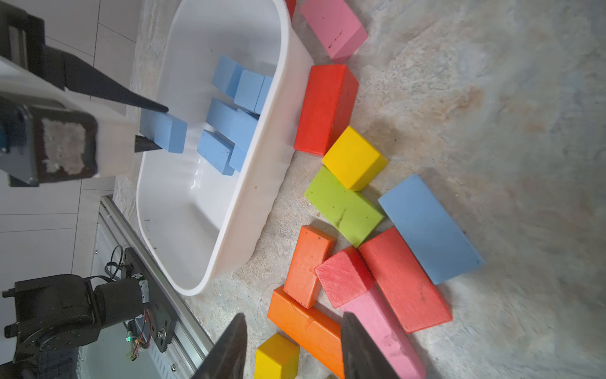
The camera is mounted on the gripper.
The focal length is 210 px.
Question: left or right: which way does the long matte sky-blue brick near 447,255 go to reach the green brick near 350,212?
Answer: left

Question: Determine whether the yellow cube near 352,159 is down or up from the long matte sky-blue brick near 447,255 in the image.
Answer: up

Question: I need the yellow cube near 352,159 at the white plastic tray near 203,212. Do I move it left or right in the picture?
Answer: left

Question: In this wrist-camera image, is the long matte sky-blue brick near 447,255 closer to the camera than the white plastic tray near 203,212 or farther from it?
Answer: closer

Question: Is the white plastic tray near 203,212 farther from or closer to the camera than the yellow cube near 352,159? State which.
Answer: farther

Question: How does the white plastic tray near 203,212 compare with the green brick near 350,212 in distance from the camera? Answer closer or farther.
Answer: farther

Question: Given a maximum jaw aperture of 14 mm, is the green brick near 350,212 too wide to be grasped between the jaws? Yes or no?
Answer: yes

